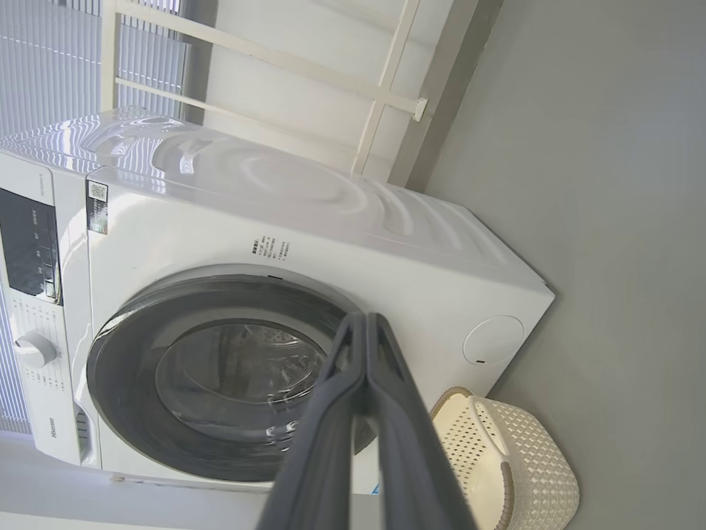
The range from the camera to the spot at x=336, y=39 is 0.982m.
The camera sees the spot at x=693, y=38 at a depth of 0.412m.
The spot at x=57, y=242 is at a depth of 0.416m.
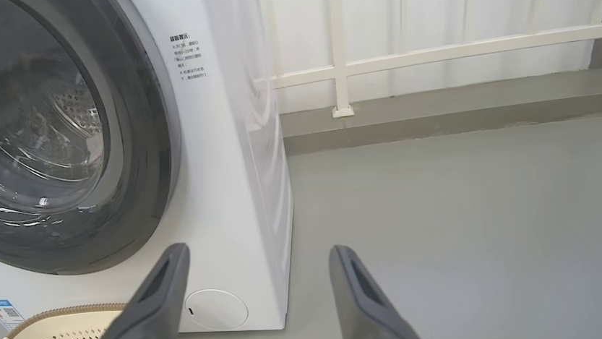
The range from the camera to the spot at x=172, y=121 is 0.362m.
The camera sees the spot at x=139, y=72 at a depth of 0.324m.
The spot at x=541, y=187 is at a depth of 0.797m.
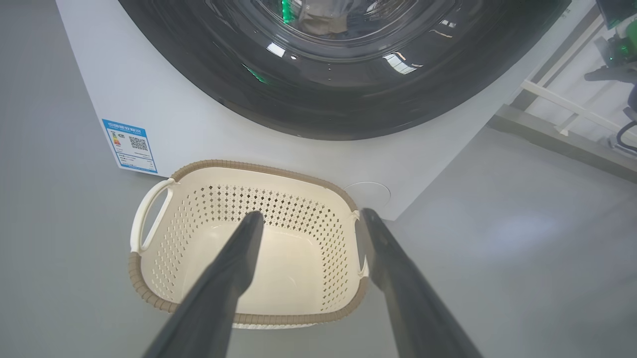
The range from the camera to the spot at x=581, y=300 is 0.563m.
The camera sees the spot at x=529, y=100 at a depth of 1.129m.
The spot at x=84, y=229 is at a depth of 0.357m.
